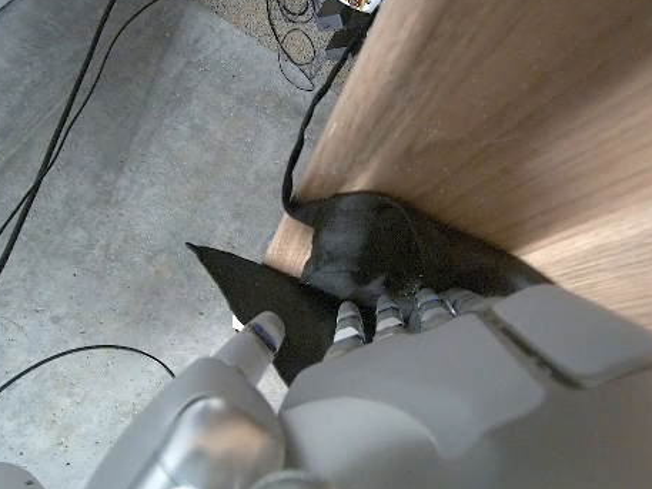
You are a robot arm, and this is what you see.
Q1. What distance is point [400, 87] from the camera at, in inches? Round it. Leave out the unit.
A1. 4

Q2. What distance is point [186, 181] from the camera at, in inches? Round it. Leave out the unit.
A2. 35

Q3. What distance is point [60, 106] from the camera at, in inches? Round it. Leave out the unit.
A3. 33

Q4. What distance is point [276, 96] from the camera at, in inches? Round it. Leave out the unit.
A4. 42

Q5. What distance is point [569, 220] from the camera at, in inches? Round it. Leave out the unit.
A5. 5

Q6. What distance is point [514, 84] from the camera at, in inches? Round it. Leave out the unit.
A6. 4

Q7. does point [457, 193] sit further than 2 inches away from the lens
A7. yep

